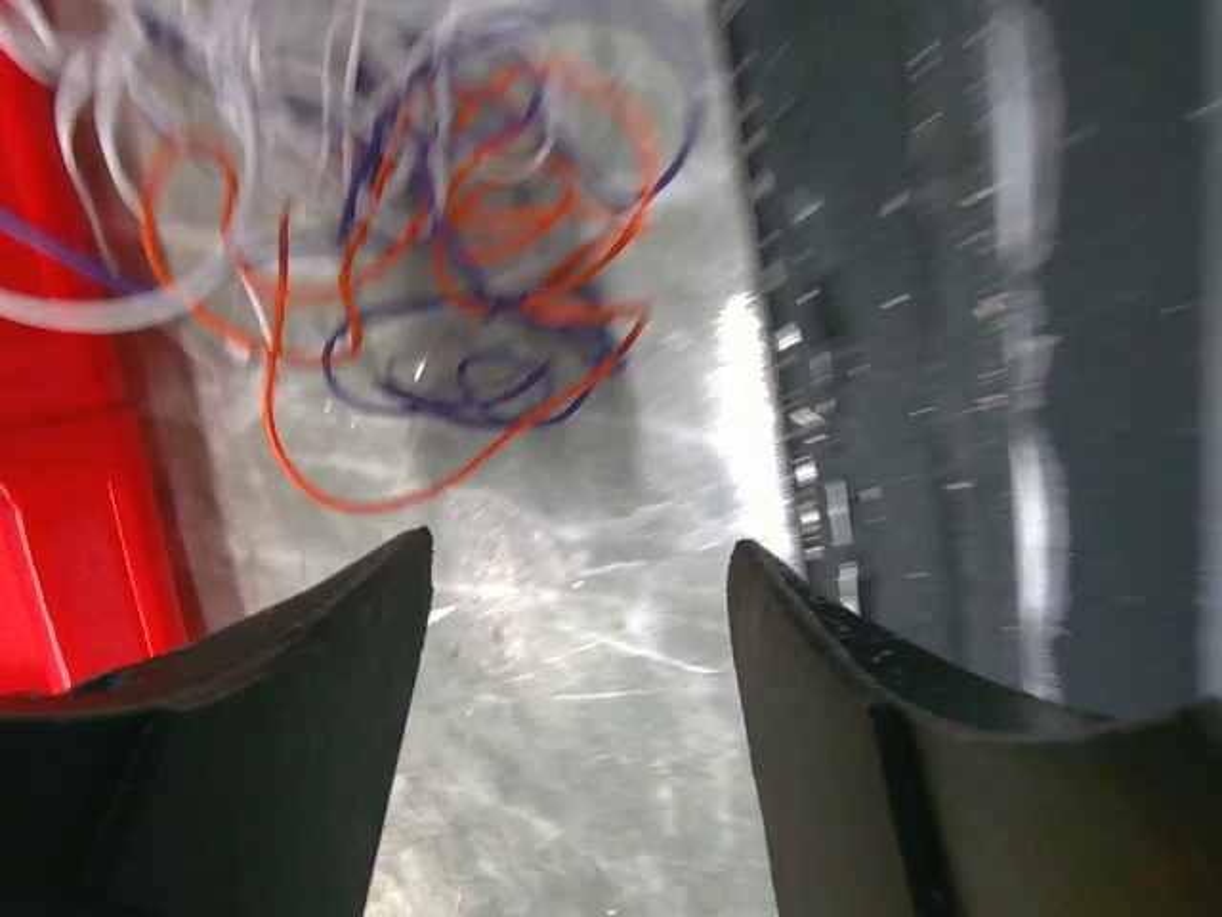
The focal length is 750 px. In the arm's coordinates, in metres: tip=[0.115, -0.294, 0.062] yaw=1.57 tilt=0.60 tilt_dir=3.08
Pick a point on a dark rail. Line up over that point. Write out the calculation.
Dark rail: at (957, 287)
Where the gripper would land: (580, 469)
Gap right in the image ≈ 0.099 m
Gap up in the image ≈ 0.050 m
Image right, in the arm's axes = (cos(yaw), sin(yaw)) = (cos(1.57), sin(1.57)) = (0.001, 1.000)
Image up, in the arm's axes = (-sin(yaw), cos(yaw)) = (-1.000, 0.001)
Move = gap right × image right + gap up × image up = 0.099 × (0.001, 1.000) + 0.050 × (-1.000, 0.001) = (-0.050, 0.099) m
New position = tip + move = (0.115, -0.294) + (-0.050, 0.099) = (0.065, -0.195) m
Distance to move = √((-0.050)² + 0.099²) = 0.111 m
Lined up before the move (within 0.02 m)? 0.111 ≥ 0.02, so no
